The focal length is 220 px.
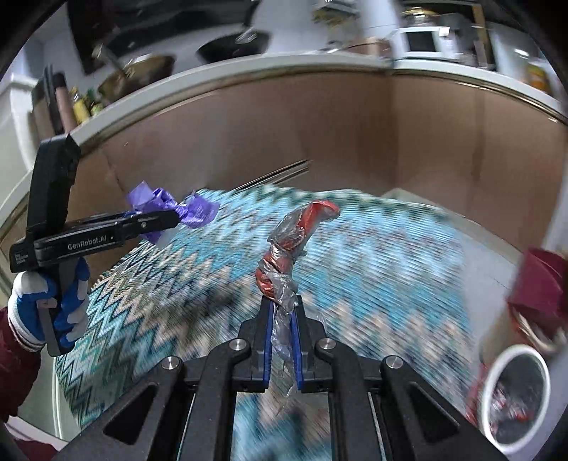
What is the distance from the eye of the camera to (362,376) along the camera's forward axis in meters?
0.059

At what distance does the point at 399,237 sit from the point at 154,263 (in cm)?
42.6

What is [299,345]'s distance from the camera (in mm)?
81

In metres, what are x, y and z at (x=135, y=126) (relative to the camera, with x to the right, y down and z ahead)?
(-0.360, -0.300, 0.394)

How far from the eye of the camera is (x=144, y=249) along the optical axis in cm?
41.5

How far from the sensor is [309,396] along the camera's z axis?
162mm

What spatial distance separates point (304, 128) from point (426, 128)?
0.629m

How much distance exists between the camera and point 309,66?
534mm

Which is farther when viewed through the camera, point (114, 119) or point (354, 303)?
point (114, 119)

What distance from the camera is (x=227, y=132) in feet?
1.767

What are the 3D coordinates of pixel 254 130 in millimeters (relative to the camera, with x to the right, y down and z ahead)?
(-77, -342, 576)

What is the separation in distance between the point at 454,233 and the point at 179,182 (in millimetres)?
633

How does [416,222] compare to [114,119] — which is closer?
[416,222]

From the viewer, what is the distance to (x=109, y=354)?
0.226m

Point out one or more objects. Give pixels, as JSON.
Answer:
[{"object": "white-rimmed round bin", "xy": [520, 390]}]

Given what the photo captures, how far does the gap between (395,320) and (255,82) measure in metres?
0.653

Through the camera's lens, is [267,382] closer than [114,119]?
Yes

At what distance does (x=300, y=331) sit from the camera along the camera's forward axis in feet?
0.292
